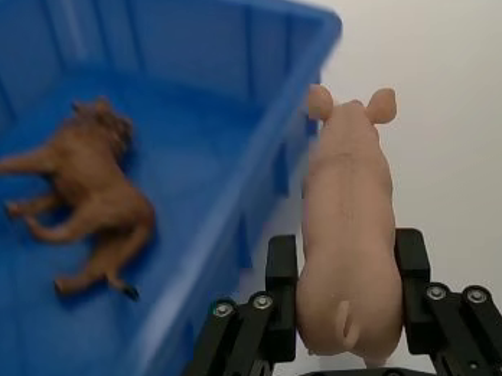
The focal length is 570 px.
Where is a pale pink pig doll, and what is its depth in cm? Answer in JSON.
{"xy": [349, 287], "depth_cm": 14.9}
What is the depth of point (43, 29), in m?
0.322
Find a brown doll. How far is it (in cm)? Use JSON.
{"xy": [80, 160], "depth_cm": 26.6}
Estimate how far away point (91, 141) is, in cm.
27.8
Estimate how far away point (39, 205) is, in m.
0.265
